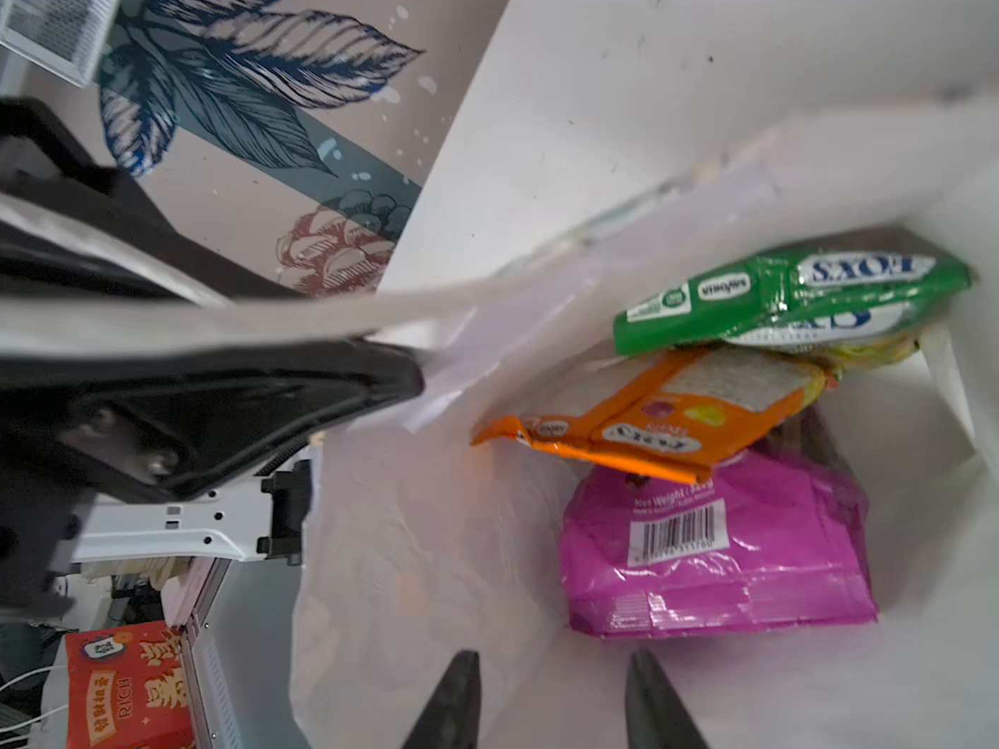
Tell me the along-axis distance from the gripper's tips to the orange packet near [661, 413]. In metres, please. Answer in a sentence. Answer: The forward distance from the fingertips along the gripper's axis to the orange packet near [661, 413] is 0.112 m.
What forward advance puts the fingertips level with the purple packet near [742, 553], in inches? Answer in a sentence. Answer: The fingertips would come level with the purple packet near [742, 553] after a forward move of 3.7 in.
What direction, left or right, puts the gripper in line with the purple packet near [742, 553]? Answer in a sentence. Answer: The purple packet near [742, 553] lies to the gripper's right.
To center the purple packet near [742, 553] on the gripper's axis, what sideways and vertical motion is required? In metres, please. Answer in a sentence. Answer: The alignment correction needed for the purple packet near [742, 553] in the tool frame is 0.080 m right and 0.057 m down.
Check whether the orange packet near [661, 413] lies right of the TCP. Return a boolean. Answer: true
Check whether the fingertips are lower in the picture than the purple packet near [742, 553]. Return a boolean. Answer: True.
